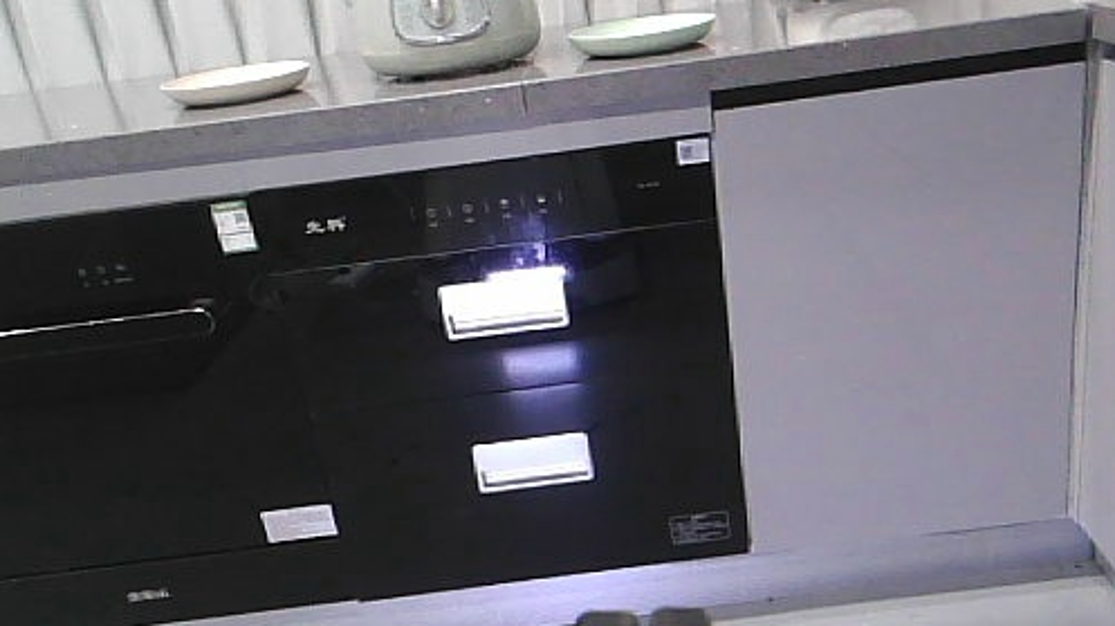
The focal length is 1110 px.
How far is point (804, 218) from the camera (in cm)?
143.4
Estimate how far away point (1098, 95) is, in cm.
133.7
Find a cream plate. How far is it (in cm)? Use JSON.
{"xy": [256, 79], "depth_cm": 144.9}
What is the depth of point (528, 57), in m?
1.55
